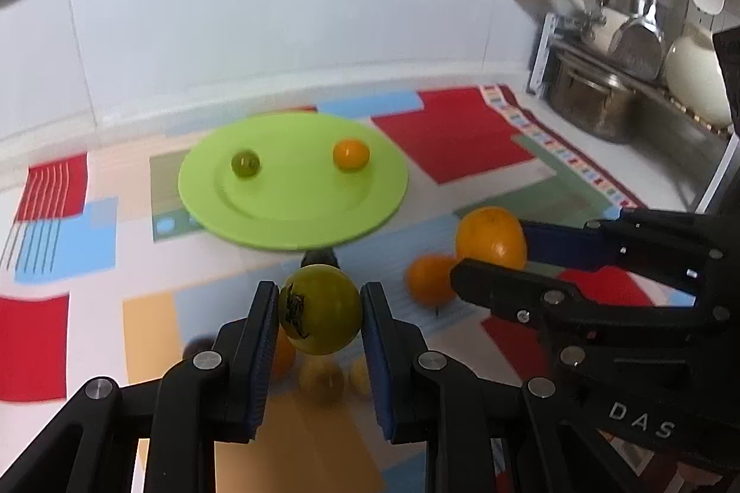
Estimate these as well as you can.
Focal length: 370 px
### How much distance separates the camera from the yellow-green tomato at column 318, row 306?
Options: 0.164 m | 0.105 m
0.105 m

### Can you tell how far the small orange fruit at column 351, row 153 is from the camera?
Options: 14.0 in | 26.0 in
14.0 in

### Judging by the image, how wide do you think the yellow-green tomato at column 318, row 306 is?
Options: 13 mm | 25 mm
25 mm

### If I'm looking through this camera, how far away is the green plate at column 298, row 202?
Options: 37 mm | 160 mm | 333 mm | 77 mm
333 mm

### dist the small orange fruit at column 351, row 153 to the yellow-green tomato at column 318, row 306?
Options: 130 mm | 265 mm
265 mm

